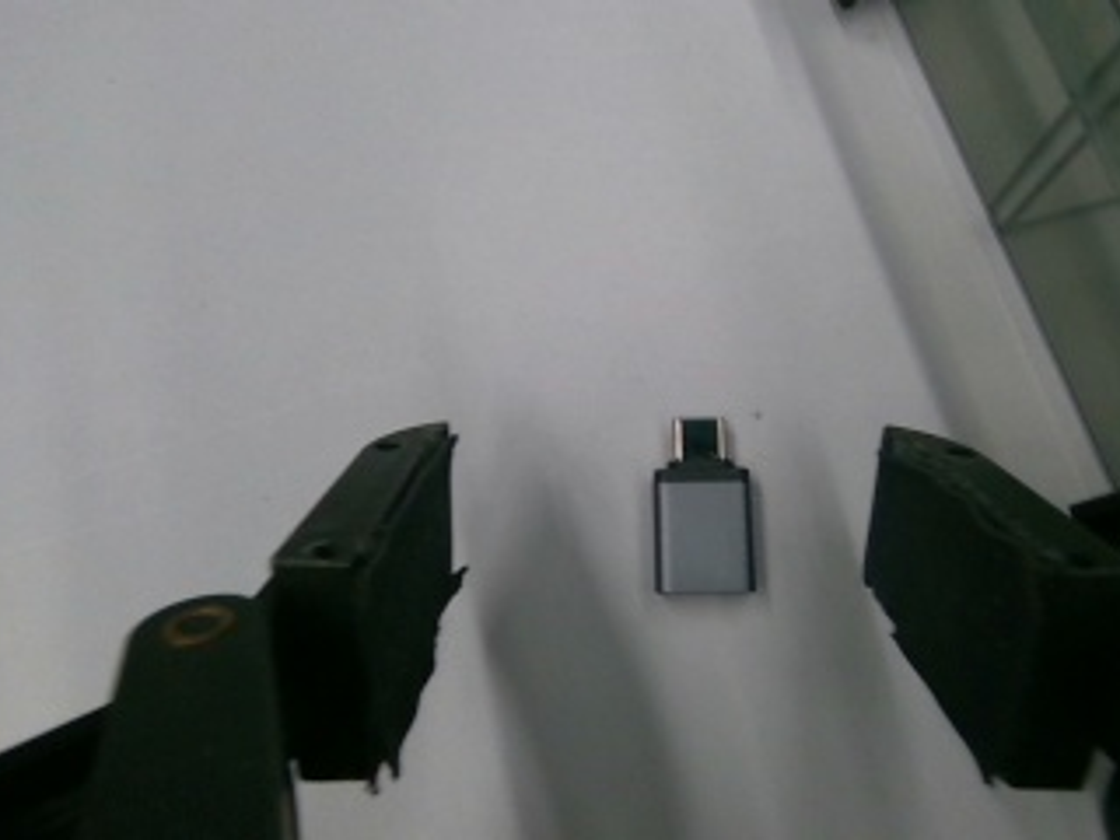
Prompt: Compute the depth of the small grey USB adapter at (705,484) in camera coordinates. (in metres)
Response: The small grey USB adapter at (705,484) sits about 0.113 metres away.

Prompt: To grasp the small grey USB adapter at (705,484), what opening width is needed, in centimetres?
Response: Probably around 1.4 centimetres.

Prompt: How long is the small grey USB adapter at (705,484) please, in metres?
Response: 0.026 metres.

